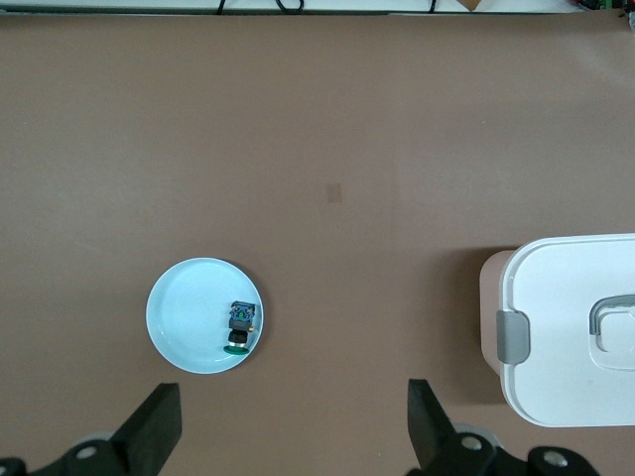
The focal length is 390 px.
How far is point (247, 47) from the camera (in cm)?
60.4
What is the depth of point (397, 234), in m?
0.614
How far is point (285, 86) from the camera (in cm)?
60.6
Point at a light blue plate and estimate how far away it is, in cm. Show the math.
Location: (190, 299)
Edges: (146, 315), (263, 315)
Apparent size = 263 - 146 = 117 px
Real size ~ 18.5 cm
Distance from the camera = focal length * real size / apparent size = 390 * 18.5 / 117 = 61.7 cm
